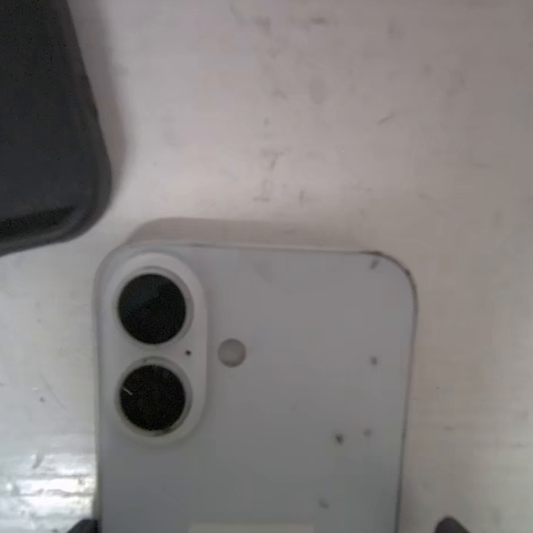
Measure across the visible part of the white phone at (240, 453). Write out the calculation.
Actual span: about 6.8 cm
Endpoints: (97, 453), (402, 453)
Span in pixels = 402 - 97 = 305 px
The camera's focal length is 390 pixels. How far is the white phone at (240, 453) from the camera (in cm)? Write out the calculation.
Distance = focal length * actual span / span in pixels = 390 * 6.8 / 305 = 8.7 cm
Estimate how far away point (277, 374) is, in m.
0.083
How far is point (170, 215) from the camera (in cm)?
8.6
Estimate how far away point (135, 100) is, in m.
0.081
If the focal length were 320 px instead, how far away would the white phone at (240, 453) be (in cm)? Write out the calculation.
Distance = focal length * actual span / span in pixels = 320 * 6.8 / 305 = 7.1 cm
